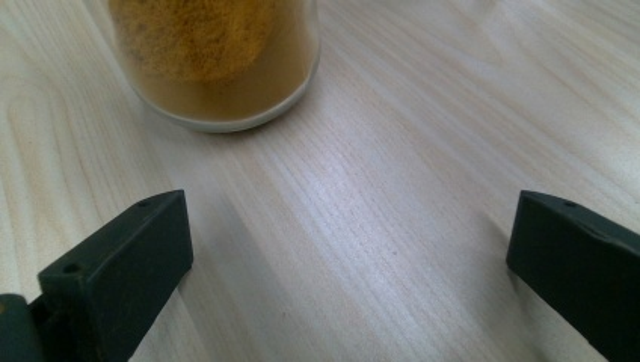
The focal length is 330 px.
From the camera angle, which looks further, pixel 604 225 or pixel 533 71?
pixel 533 71

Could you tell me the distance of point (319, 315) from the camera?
0.112 metres

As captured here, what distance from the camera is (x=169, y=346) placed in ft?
0.334

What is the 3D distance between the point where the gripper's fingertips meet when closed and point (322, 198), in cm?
2.2

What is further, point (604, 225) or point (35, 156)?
point (35, 156)

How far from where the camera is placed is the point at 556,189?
0.439 ft

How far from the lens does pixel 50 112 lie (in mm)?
152

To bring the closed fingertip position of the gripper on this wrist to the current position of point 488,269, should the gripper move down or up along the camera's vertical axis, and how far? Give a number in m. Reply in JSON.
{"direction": "down", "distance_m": 0.026}

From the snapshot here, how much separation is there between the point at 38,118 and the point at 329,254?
14.7 cm

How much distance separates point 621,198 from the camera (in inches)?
5.18

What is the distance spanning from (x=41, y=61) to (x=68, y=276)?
0.170 metres

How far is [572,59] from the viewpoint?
0.166 meters

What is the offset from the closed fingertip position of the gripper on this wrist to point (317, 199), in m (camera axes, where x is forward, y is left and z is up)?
(0.020, 0.010, -0.001)

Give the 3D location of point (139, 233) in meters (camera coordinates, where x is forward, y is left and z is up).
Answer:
(0.068, 0.038, -0.011)

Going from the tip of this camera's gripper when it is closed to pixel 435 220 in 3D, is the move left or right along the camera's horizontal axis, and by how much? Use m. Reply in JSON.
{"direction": "right", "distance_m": 0.036}

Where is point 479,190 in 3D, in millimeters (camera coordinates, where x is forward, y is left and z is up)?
(134, -65, -4)

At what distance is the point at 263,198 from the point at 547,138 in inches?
5.01

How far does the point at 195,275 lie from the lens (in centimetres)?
11.8

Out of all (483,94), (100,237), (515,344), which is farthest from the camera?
(483,94)

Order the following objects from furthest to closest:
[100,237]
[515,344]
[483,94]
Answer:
[483,94]
[515,344]
[100,237]

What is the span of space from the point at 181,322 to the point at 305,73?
0.107m

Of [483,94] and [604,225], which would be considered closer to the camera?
[604,225]

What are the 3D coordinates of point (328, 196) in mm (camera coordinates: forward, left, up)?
(133, -4, -7)

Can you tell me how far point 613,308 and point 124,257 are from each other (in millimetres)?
97

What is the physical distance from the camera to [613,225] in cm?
7.0

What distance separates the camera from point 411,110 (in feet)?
0.499

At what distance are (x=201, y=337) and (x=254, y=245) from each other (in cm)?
3.5
